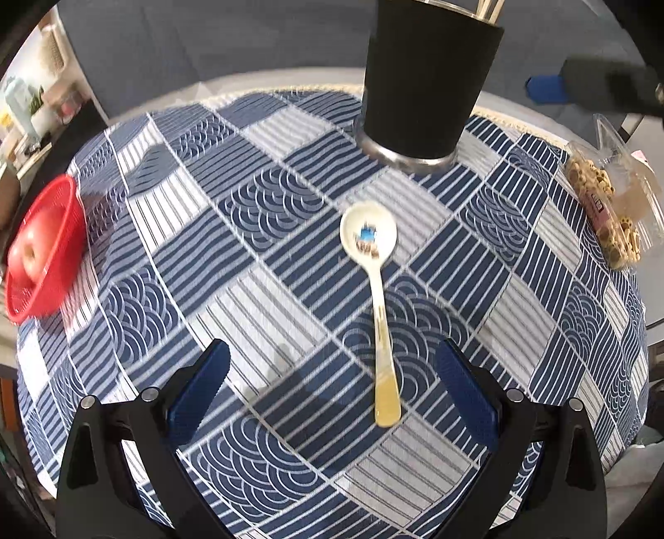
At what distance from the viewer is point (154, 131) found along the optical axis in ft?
0.812

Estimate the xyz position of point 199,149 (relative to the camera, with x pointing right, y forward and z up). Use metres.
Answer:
(-0.143, 0.230, 0.130)

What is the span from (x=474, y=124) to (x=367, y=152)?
18.6 cm

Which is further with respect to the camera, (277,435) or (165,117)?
(165,117)

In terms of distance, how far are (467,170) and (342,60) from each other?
25.1 centimetres

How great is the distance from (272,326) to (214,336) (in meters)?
0.042

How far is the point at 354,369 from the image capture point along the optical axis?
15.5 centimetres

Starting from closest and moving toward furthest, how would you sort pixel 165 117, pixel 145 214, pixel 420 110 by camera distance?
1. pixel 420 110
2. pixel 145 214
3. pixel 165 117

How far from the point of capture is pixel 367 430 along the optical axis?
13.9 centimetres

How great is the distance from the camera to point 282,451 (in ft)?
0.433

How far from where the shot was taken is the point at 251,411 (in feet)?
0.465

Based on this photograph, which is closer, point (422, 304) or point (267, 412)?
point (267, 412)

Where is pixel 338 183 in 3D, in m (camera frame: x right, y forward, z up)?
(0.007, 0.211, 0.074)

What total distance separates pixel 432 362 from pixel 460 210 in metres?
0.136

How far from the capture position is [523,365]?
15.3 centimetres

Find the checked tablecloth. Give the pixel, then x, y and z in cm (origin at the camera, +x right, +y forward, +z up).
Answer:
(257,299), at (-5.1, 17.1, -2.0)

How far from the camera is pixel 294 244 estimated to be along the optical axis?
188 millimetres

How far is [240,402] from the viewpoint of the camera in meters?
0.144

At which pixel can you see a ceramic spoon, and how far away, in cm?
(375,290), 16.3 cm
